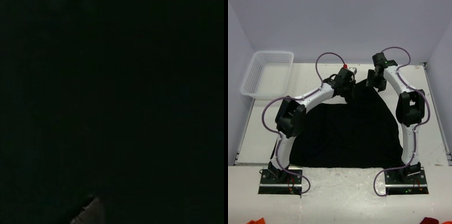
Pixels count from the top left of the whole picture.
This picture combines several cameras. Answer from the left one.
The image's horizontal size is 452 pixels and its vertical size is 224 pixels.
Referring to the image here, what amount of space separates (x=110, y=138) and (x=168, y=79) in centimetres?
4.1

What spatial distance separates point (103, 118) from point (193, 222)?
6.8cm

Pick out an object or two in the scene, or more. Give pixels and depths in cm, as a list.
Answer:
- cloth (110, 62): 19.4 cm

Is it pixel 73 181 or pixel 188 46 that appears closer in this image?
pixel 188 46

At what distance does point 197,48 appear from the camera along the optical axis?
0.593 feet

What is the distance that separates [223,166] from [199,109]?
0.101 feet

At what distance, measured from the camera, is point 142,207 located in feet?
0.731

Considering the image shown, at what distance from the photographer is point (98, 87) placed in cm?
20.0

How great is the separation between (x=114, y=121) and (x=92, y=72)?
0.080 ft

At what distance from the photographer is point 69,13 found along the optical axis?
18.9cm

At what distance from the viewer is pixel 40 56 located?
201 millimetres

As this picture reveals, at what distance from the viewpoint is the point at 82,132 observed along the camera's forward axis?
21.3 centimetres

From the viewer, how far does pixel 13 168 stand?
0.231 meters

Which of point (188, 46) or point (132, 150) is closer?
point (188, 46)

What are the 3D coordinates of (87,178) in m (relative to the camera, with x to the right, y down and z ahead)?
(-0.011, 0.032, 0.223)

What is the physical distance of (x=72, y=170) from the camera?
223 millimetres

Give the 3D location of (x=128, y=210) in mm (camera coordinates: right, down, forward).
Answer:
(8, 49, 226)
